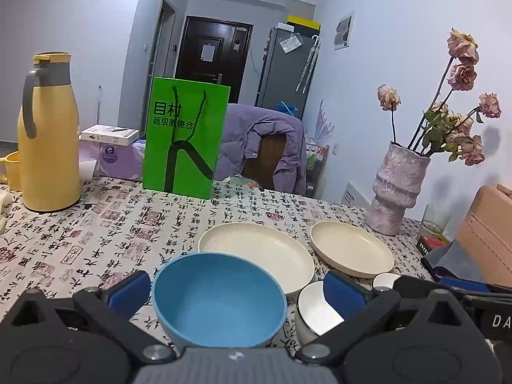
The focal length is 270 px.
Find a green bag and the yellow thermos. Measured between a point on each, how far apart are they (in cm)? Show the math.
Green bag: pixel (184, 138), depth: about 61.6 cm
Yellow thermos: pixel (47, 134), depth: about 40.9 cm
Gap across the image: about 23.5 cm
Depth gap = 61.6 - 40.9 = 20.7 cm
Distance = sqrt(gap across the image^2 + depth gap^2) = sqrt(23.5^2 + 20.7^2) = 31.3 cm
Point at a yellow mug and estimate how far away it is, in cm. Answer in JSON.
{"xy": [8, 169], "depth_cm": 48.5}
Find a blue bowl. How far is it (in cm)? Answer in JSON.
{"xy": [218, 306], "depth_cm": 34.9}
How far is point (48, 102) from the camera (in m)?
0.391
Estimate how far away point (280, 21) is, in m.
4.040
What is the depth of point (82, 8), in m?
2.040
